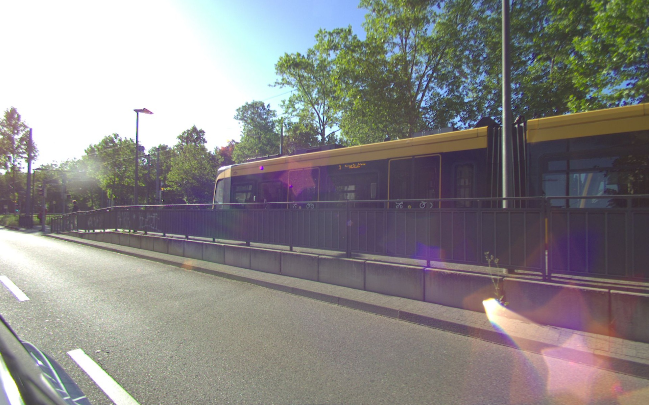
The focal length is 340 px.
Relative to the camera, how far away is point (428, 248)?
15.7 feet

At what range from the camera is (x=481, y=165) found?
314 inches

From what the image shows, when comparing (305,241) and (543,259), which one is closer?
(543,259)

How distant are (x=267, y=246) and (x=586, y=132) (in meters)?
6.78

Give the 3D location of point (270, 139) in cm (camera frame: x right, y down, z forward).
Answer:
(-593, -733, 4131)

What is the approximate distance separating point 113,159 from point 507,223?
51.9 meters

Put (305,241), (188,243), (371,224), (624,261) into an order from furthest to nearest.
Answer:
(188,243)
(305,241)
(371,224)
(624,261)

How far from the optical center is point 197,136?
70.2 metres

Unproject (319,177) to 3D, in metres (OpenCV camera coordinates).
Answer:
(0.00, -0.76, 11.19)

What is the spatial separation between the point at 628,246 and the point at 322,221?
4098 millimetres

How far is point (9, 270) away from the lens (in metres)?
8.12

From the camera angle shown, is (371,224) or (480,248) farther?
(371,224)

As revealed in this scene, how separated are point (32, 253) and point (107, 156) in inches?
1580

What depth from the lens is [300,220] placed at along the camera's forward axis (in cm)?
658

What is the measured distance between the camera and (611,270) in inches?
137

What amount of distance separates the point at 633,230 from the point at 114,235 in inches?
573

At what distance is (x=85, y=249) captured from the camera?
1228 cm

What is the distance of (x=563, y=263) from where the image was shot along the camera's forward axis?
3.74 meters

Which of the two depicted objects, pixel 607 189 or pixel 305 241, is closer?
pixel 607 189

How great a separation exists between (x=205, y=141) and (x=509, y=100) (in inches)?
2843

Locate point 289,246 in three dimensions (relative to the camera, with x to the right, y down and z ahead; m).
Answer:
(-0.62, 0.92, 7.08)

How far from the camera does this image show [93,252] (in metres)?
11.5

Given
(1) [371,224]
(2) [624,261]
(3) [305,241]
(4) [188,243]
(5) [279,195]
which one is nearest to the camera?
(2) [624,261]
